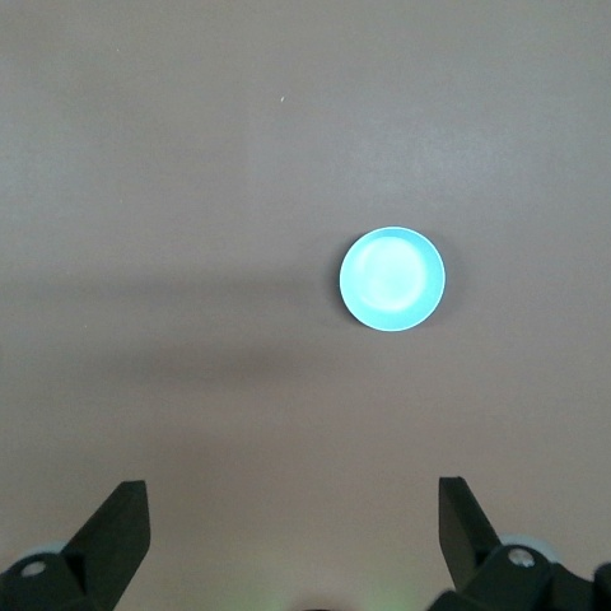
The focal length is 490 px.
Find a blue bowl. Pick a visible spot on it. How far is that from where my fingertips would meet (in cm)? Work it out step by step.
Where the fingertips would meet: at (294, 486), depth ≈ 16.4 cm
Blue bowl: at (392, 270), depth ≈ 59.8 cm
Ahead = object depth − fingertip depth = 59.8 − 16.4 = 43.4 cm
Right of the fingertips ≈ 9.1 cm
Down from the fingertips ≈ -10.5 cm
Straight-line distance = √(ahead² + right² + down²) = √(43.4² + 9.1² + (-10.5)²) = 45.6 cm
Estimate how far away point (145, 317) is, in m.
0.626
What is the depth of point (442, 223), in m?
0.595
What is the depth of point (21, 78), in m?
0.577
